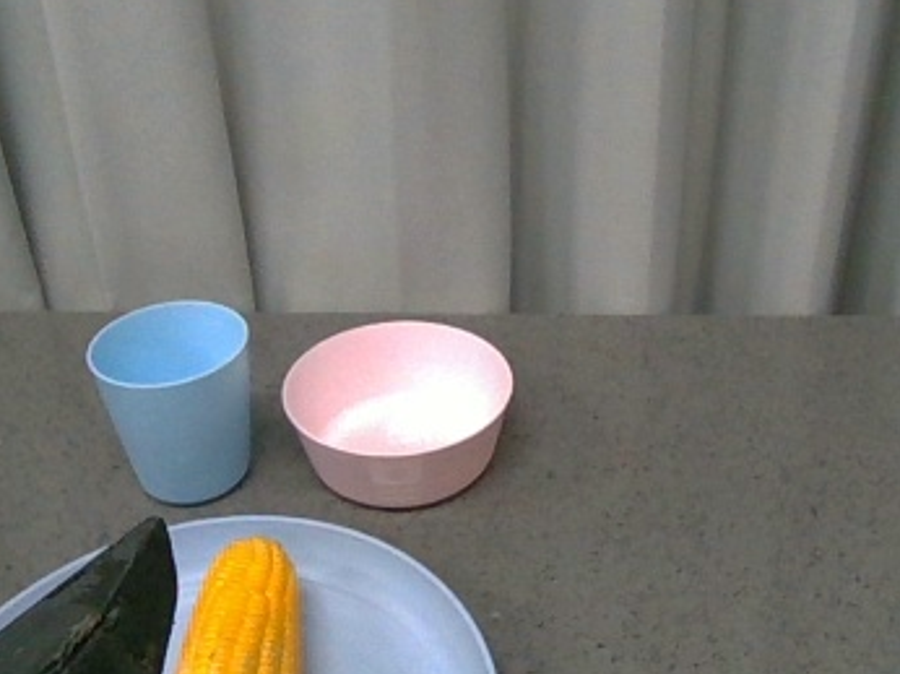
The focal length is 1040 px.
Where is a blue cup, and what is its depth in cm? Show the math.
Pixel: (172, 339)
Opposite edges: (166, 303), (171, 503)
Span in the image = sqrt((171 - 166)^2 + (503 - 303)^2) = 200 px
Physical span: about 10.3 cm
Depth = focal length * physical span / span in the image = 1040 * 10.3 / 200 = 53.6 cm
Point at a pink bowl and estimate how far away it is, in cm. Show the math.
Pixel: (394, 404)
Opposite edges: (287, 413), (503, 413)
Span in the image = 503 - 287 = 216 px
Physical span: about 11.3 cm
Depth = focal length * physical span / span in the image = 1040 * 11.3 / 216 = 54.4 cm
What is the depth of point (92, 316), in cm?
69.2
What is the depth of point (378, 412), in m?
0.587
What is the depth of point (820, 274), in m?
0.689
